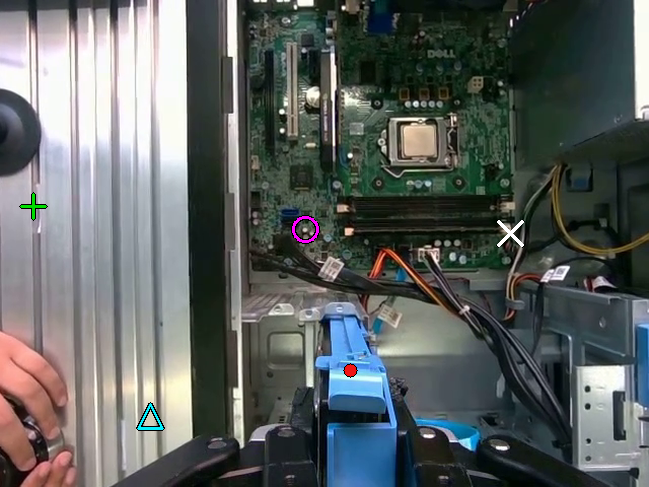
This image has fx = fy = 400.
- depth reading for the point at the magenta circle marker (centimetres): 36.9
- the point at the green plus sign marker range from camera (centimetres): 39.0
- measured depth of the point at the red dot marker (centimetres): 13.3
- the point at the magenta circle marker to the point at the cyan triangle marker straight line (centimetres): 23.7
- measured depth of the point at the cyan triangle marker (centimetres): 38.8
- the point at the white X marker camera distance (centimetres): 37.3
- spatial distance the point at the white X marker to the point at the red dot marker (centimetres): 29.6
